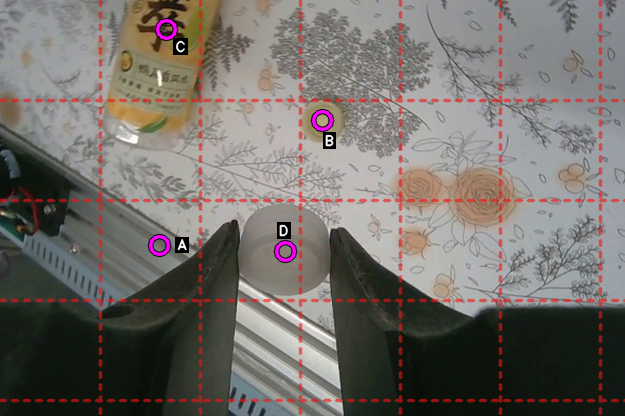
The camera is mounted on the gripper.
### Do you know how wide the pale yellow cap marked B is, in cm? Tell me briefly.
About 3.1 centimetres.

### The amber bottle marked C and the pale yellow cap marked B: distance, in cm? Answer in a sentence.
It's about 12.9 centimetres.

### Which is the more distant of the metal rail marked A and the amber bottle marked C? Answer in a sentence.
The more distant is the metal rail.

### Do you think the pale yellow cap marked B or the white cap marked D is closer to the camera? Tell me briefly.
Should be the white cap.

